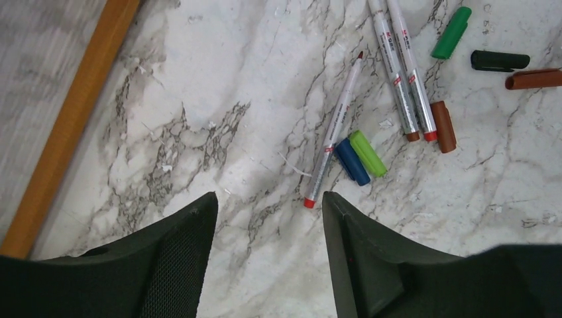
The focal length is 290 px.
(1) Gripper yanks the dark cap @ <486, 61> sideways, camera view: which way does it go, right or left?
Solution: left
(2) If the green cap @ <371, 161> and the dark cap @ <486, 61> traded places in a tray, with the dark cap @ <486, 61> moving to where the green cap @ <371, 161> is, which way in the image would the dark cap @ <486, 61> move, right or left?
Solution: left
